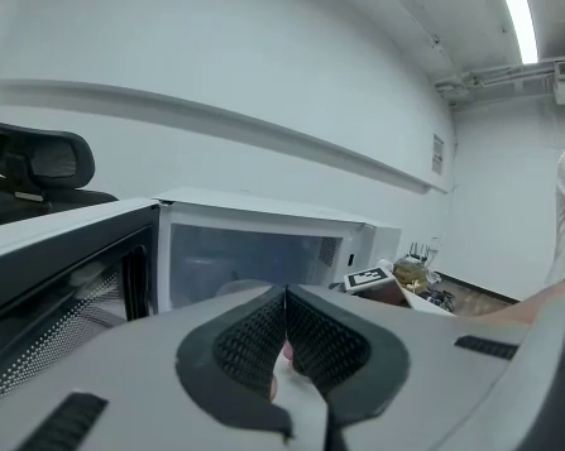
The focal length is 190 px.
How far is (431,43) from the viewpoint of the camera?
116.9 centimetres

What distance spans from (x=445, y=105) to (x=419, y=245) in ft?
7.697

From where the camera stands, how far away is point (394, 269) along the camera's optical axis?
2.364m

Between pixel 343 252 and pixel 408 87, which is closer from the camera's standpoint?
pixel 343 252

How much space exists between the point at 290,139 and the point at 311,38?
35.10 inches

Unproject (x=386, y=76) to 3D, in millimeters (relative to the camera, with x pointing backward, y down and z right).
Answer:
(-1491, -1538, 1116)

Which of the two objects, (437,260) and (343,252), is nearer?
(343,252)

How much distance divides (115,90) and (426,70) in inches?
136.47

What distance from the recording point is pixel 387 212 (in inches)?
82.31

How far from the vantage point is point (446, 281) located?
2.564 m

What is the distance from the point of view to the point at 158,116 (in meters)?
0.977

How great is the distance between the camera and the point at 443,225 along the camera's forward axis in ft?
8.908

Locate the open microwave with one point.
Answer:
(257, 249)

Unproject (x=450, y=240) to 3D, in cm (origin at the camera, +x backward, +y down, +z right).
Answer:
(-262.6, 35.3, 280.0)

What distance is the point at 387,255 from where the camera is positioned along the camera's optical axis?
0.344 metres

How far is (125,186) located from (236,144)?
2.628ft

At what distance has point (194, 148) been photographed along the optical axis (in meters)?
1.130

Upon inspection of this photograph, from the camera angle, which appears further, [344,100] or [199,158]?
[344,100]
